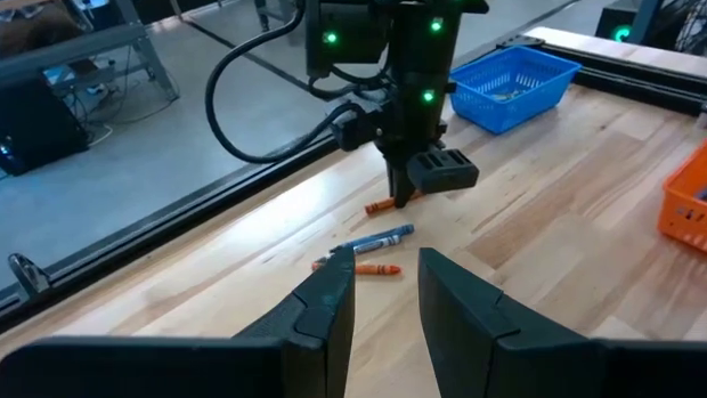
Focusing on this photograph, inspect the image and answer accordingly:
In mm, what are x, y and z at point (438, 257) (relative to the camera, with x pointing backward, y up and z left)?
(-96, -15, -22)

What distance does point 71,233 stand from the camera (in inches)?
73.47

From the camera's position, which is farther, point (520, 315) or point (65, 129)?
point (65, 129)

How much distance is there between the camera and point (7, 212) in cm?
207.2

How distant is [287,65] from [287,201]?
9.486 feet

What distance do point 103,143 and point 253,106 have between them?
105.6cm

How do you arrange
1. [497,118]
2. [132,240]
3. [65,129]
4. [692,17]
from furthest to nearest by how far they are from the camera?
[65,129] → [692,17] → [497,118] → [132,240]

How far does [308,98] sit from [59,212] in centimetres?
162.0

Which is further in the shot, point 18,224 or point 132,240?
point 18,224

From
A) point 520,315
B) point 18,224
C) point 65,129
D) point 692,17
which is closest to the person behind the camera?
point 520,315

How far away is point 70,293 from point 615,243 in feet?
1.812

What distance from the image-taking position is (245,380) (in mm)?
35

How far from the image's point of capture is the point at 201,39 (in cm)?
387.0

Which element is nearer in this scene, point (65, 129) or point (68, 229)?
point (68, 229)

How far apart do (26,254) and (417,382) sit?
2238 millimetres

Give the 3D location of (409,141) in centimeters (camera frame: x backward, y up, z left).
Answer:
(-35.2, 5.4, -5.4)

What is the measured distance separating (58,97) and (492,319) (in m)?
3.027

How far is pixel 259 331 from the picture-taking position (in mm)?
60

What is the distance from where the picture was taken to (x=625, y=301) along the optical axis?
0.304 metres

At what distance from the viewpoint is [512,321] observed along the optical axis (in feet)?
0.209

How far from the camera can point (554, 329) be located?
61 millimetres

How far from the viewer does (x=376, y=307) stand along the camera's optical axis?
0.332 metres

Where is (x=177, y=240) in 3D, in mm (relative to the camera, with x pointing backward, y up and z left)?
(-430, -48, 205)
